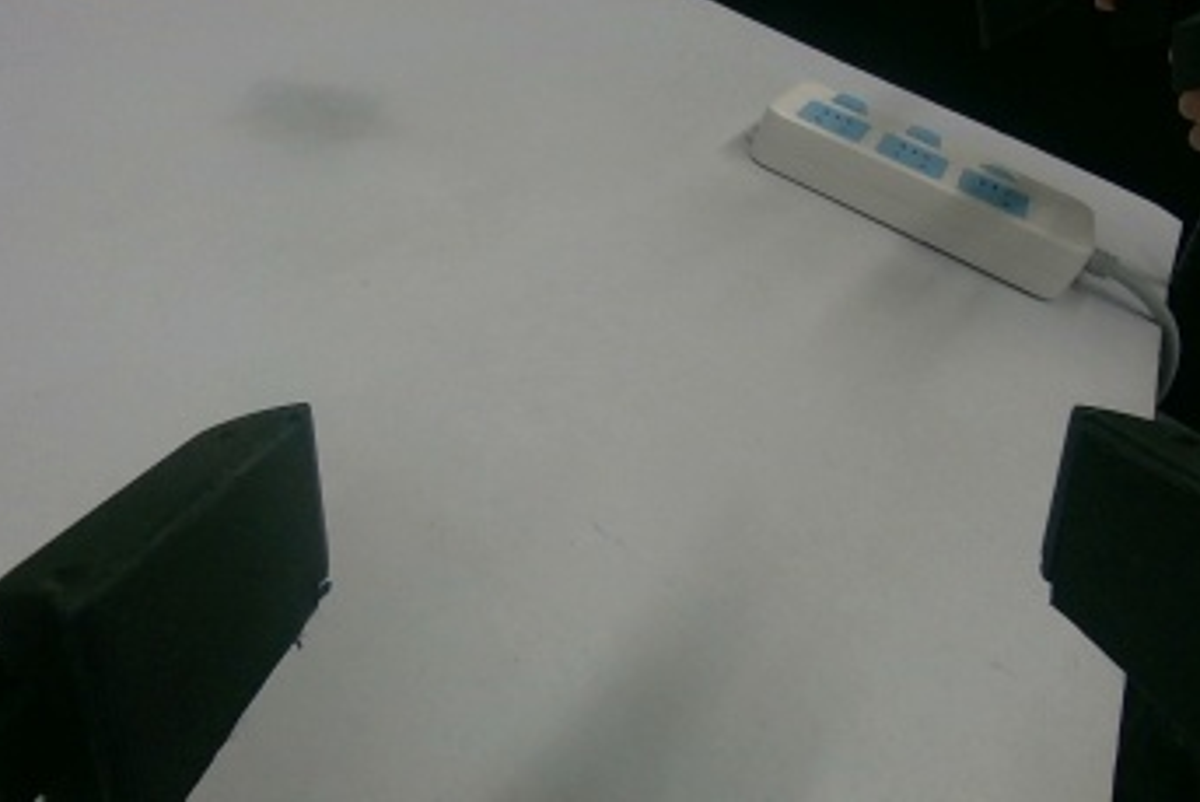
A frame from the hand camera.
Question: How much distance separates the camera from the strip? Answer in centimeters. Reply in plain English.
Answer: Somewhere near 35.5 cm.

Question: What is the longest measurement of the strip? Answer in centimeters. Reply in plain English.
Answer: Around 16.2 cm long.

